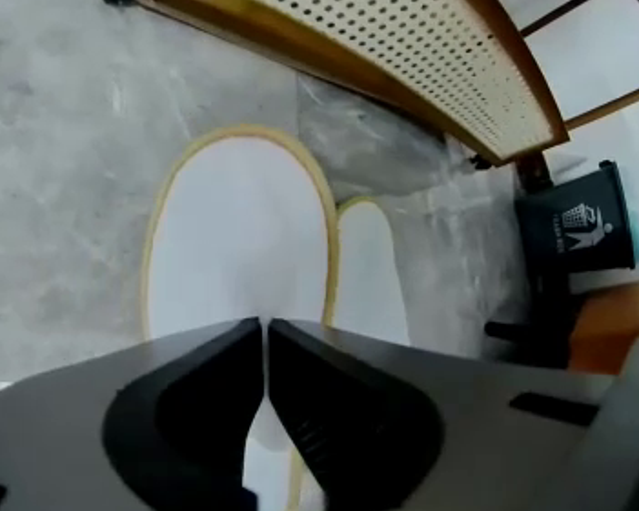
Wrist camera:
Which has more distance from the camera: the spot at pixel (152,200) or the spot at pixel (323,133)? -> The spot at pixel (323,133).
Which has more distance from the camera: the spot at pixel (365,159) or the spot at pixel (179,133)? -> The spot at pixel (365,159).
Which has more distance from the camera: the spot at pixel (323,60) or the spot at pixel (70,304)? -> The spot at pixel (323,60).
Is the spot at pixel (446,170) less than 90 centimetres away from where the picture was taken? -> Yes.
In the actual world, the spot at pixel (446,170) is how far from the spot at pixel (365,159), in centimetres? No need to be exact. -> 22 centimetres.
